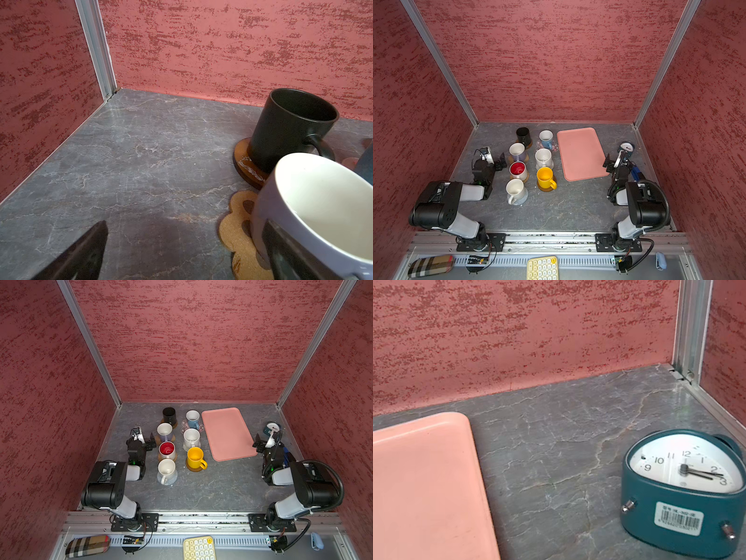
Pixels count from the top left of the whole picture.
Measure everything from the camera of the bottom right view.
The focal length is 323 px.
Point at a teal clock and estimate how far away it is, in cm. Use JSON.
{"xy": [684, 493], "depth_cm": 20.6}
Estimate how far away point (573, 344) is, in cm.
47.5
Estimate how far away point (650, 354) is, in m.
0.514
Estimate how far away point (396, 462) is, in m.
0.340
